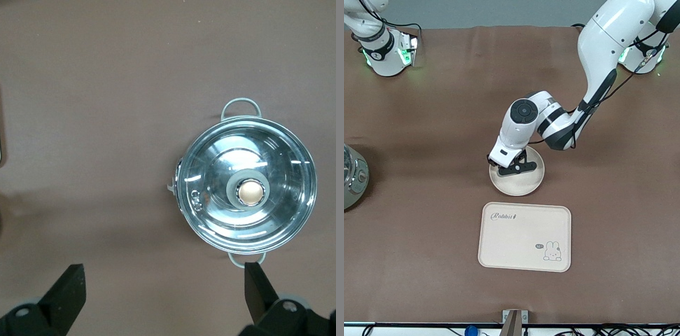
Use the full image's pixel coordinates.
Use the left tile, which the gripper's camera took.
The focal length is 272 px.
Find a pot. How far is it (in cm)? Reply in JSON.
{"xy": [248, 186], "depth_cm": 41.7}
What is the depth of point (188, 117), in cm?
60.1
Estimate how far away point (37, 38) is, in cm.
61.4
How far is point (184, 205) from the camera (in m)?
0.488
